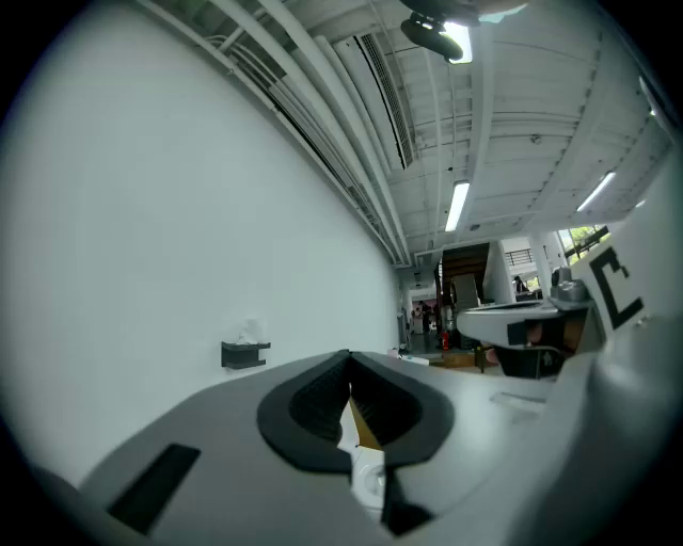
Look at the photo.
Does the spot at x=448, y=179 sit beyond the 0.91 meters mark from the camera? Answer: Yes.
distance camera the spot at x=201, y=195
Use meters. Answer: About 0.485 meters.
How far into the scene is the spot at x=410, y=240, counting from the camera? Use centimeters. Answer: About 350.8 centimeters.
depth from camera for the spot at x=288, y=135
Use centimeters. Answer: About 103.1 centimeters.
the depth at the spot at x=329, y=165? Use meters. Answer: About 1.453 meters.
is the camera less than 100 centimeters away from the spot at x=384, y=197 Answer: No.
